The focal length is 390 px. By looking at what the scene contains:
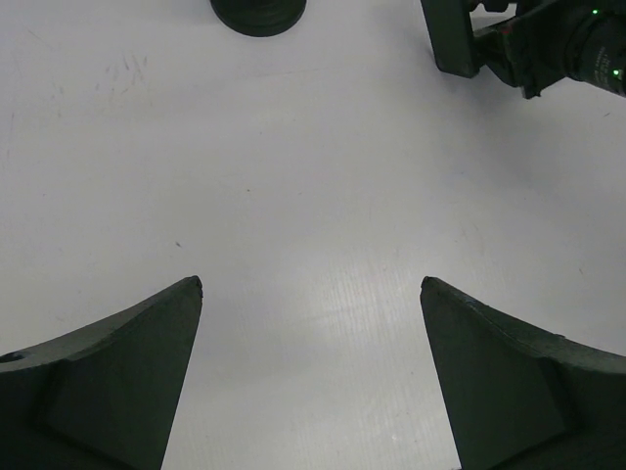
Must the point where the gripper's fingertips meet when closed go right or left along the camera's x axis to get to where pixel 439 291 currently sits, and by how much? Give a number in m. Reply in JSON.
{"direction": "right", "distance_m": 0.043}

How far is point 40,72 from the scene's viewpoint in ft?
1.295

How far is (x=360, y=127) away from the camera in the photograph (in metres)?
0.422

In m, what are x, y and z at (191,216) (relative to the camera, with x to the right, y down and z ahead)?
(-0.126, -0.025, 0.389)

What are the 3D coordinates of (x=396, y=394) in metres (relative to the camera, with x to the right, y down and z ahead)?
(0.082, 0.154, 0.385)

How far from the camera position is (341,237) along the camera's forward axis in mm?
402

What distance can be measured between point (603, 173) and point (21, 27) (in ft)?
2.179

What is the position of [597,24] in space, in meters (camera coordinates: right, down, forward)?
(0.216, -0.165, 0.291)

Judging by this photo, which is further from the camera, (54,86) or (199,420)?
(54,86)

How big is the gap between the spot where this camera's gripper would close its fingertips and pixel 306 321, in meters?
0.245

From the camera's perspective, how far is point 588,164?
445mm

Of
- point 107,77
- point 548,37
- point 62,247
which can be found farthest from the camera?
point 107,77

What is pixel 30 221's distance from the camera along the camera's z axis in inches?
14.69

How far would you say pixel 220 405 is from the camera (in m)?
0.367

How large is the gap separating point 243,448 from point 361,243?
9.12 inches

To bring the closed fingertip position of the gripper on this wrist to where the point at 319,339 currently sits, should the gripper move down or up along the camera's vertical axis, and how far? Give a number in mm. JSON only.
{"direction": "down", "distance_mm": 81}

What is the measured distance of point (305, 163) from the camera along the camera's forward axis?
0.409 metres

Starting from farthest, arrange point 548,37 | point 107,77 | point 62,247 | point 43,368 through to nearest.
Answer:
1. point 107,77
2. point 62,247
3. point 548,37
4. point 43,368

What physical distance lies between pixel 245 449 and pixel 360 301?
7.13 inches

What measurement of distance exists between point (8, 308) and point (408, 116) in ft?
1.481

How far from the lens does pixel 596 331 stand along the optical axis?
41.6 cm

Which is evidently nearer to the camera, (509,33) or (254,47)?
(509,33)

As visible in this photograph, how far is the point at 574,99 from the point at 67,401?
0.562 meters

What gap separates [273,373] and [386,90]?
1.076 feet

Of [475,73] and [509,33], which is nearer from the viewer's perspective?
[509,33]

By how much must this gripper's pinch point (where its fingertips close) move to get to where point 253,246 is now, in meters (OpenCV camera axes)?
(-0.061, -0.012, 0.241)

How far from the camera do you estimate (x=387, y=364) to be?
38.8 centimetres
